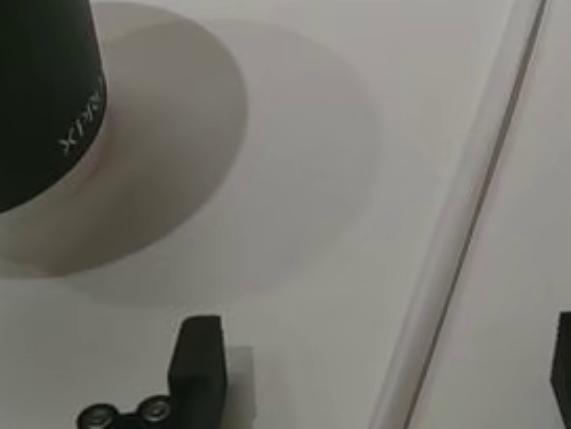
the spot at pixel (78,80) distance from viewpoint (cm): 18.6
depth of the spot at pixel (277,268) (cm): 19.7
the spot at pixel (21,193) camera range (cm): 19.5
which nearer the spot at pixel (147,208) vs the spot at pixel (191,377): spot at pixel (191,377)
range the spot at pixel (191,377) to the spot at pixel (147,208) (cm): 6.2
